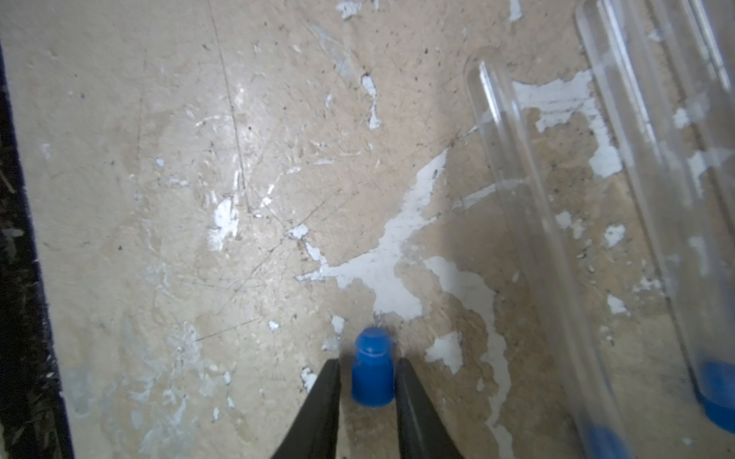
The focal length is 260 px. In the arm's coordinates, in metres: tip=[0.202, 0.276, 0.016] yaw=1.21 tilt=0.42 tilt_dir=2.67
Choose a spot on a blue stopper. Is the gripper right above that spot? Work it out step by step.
Blue stopper: pixel (371, 365)
Going straight down, the gripper lands at: (367, 375)
Offset right in the image ≈ 0.001 m
Offset up in the image ≈ 0.007 m
Image right, in the arm's axes = (cos(yaw), sin(yaw)) = (cos(1.21), sin(1.21)) = (0.353, 0.936)
Image up, in the arm's axes = (-sin(yaw), cos(yaw)) = (-0.936, 0.353)
Move = offset right × image right + offset up × image up = 0.001 × (0.353, 0.936) + 0.007 × (-0.936, 0.353) = (-0.006, 0.003) m
Target = tip + move = (0.202, 0.276) + (-0.006, 0.003) = (0.196, 0.279) m
Distance to move = √((-0.006)² + 0.003²) = 0.007 m
Lined up (within 0.02 m)? 0.007 < 0.02, so yes
